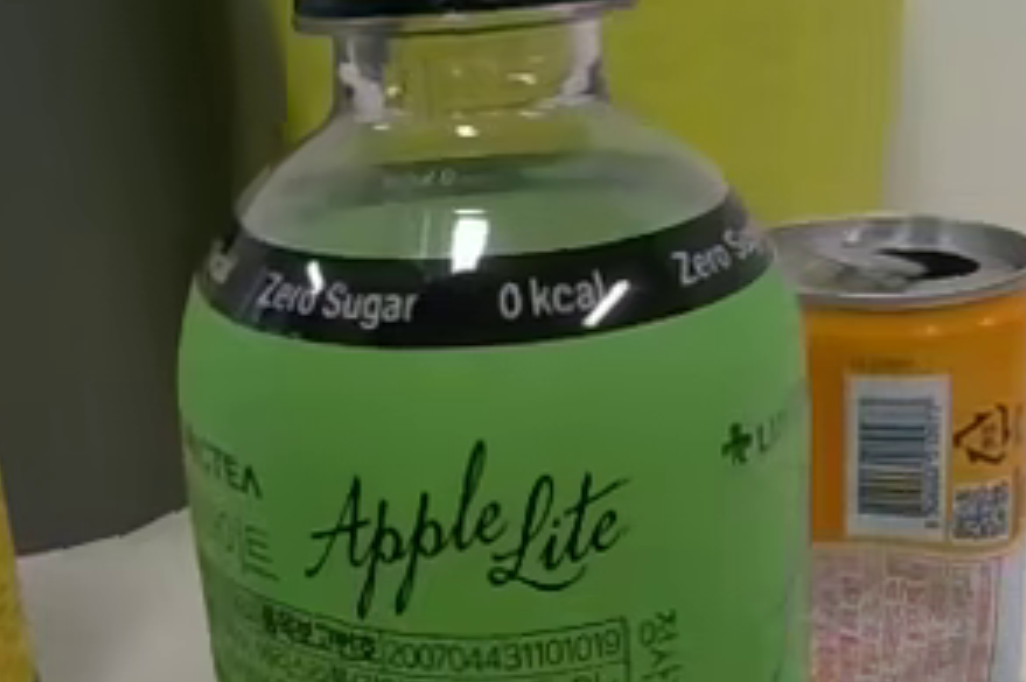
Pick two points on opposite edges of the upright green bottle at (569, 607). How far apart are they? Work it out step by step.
Actual span ≈ 5.7 cm
Edges: (209, 617), (804, 602)
Span in the image = √((804 − 209)² + (617 − 602)²) = 595 px
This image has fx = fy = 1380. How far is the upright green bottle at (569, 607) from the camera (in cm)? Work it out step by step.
Depth = focal length × actual span ÷ span in the image = 1380 × 5.7 ÷ 595 = 13.2 cm
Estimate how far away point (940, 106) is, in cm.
49.6
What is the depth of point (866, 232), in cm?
24.5
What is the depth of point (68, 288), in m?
0.423
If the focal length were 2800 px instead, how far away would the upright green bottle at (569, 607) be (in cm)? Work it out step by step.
Depth = focal length × actual span ÷ span in the image = 2800 × 5.7 ÷ 595 = 26.8 cm
